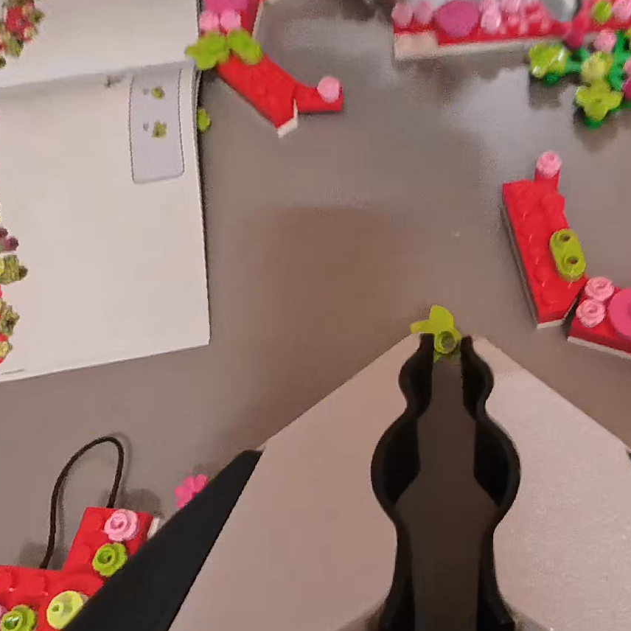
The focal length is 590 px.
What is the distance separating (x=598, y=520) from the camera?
0.073m

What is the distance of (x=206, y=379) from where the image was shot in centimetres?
18.3

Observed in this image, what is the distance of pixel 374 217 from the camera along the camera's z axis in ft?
0.655

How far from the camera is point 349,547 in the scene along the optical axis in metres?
0.077

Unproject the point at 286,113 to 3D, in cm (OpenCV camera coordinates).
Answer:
(-0.6, -6.8, 22.6)

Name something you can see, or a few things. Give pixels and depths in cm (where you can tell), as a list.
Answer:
- grey tabletop (354, 236): 19.7 cm
- open instruction booklet (101, 206): 22.4 cm
- straight red strip (476, 22): 22.2 cm
- loose pink flower stud (191, 489)

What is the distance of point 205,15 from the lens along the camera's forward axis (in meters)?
0.254

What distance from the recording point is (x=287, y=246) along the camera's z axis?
0.660ft

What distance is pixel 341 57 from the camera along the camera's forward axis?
0.791 ft

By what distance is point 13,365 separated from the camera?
200mm
